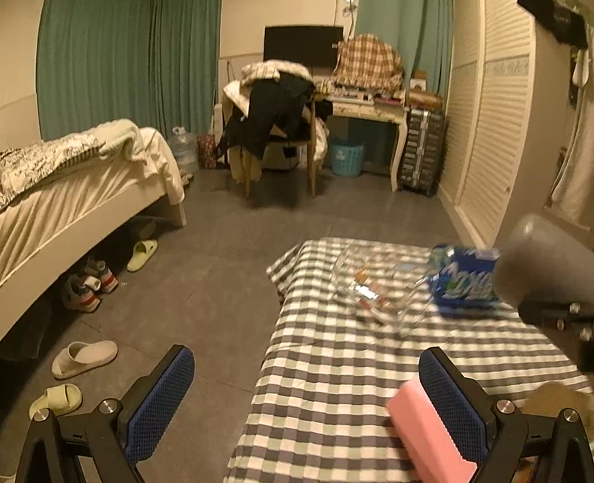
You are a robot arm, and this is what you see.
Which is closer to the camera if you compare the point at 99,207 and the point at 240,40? the point at 99,207
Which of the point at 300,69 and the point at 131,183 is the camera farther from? the point at 300,69
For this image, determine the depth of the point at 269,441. about 16 cm
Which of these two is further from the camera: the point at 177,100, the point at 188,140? the point at 177,100
